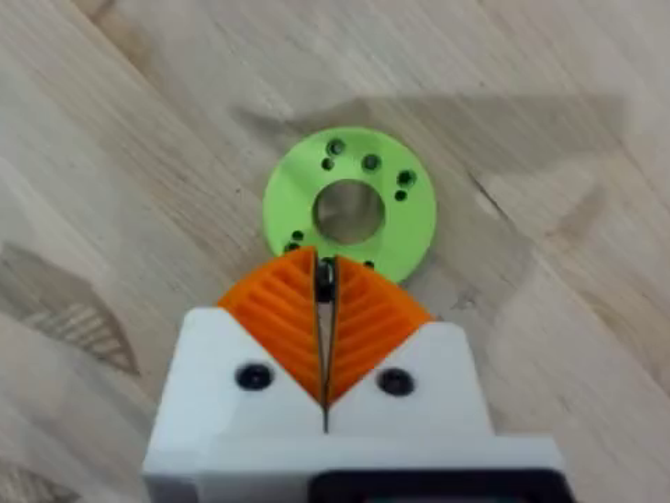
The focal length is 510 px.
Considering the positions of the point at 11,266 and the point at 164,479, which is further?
the point at 11,266

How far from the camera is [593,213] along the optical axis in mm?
279

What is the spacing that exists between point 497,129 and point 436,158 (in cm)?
3.5

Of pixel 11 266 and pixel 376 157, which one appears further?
pixel 11 266

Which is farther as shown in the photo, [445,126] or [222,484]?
[445,126]

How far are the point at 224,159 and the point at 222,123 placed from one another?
20 mm

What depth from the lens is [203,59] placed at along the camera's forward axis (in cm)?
26.9

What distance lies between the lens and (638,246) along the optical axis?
28.1 centimetres

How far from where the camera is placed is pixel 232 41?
0.876 ft

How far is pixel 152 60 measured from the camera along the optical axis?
270 millimetres

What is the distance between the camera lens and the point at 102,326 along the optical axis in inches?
11.79

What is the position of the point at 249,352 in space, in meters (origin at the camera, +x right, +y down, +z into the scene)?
(-0.024, 0.028, 0.143)

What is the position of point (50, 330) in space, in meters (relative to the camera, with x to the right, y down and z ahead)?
(-0.171, 0.048, 0.301)

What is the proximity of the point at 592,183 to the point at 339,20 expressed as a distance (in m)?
0.158

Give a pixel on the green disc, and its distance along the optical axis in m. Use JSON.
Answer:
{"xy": [348, 210], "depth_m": 0.278}

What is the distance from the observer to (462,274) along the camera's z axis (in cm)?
28.7

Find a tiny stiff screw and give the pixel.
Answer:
[324,280]

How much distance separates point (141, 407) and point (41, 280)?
0.097 meters

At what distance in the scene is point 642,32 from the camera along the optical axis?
0.261 m
